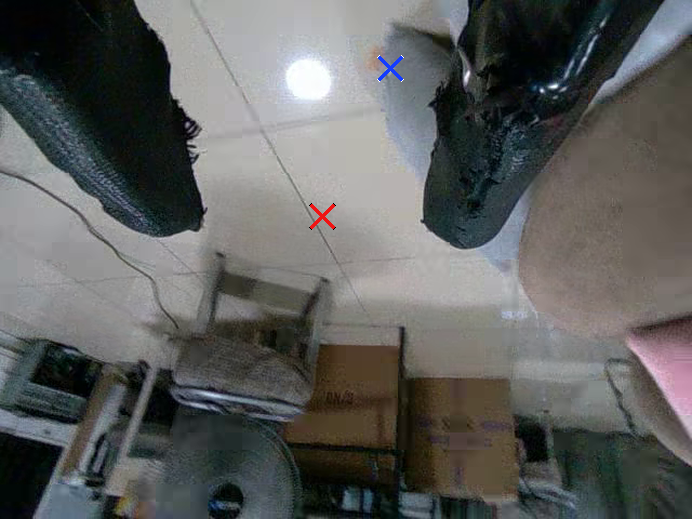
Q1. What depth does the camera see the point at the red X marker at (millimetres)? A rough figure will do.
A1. 1205 mm

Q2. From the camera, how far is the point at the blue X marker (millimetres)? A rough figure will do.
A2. 734 mm

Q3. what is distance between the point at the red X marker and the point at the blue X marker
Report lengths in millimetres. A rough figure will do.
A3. 529 mm

